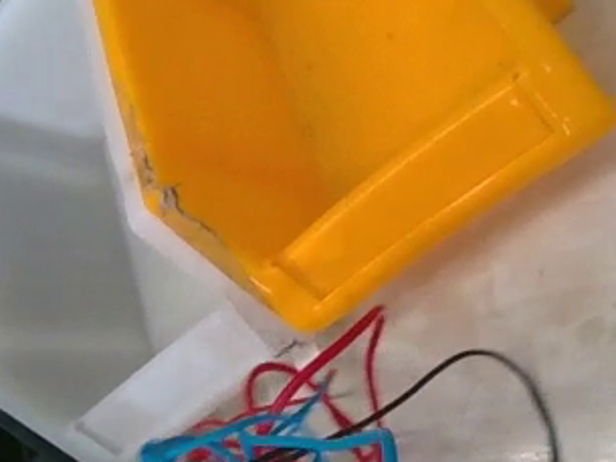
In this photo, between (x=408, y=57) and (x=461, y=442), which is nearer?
(x=461, y=442)

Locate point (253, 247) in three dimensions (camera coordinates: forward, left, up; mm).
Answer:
(246, 16, -5)

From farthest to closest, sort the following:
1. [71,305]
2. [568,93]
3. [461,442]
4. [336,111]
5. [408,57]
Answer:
[71,305] > [336,111] > [408,57] > [461,442] > [568,93]

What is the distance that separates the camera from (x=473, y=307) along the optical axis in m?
0.249

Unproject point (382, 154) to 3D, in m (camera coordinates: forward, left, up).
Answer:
(0.280, -0.027, 0.027)

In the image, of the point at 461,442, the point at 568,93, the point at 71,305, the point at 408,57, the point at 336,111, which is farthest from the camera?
the point at 71,305

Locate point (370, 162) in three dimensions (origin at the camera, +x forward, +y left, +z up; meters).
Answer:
(0.283, -0.023, 0.024)

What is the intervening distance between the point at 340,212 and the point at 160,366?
0.096m

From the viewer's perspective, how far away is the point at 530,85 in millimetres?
195

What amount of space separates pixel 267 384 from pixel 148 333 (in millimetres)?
84

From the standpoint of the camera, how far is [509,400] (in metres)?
0.235

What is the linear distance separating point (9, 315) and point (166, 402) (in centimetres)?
7.9

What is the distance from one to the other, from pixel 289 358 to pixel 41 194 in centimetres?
14.8

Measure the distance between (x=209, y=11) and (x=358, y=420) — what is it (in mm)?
164

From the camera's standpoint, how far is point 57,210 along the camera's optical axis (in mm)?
372

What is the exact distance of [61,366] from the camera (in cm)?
32.4

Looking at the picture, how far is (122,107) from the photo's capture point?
258 millimetres

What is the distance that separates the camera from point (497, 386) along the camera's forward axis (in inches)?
9.39

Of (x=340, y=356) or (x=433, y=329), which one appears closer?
(x=433, y=329)

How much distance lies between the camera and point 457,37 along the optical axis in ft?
0.866

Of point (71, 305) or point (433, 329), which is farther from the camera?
point (71, 305)

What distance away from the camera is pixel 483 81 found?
0.833 feet

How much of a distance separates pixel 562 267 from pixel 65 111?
258mm
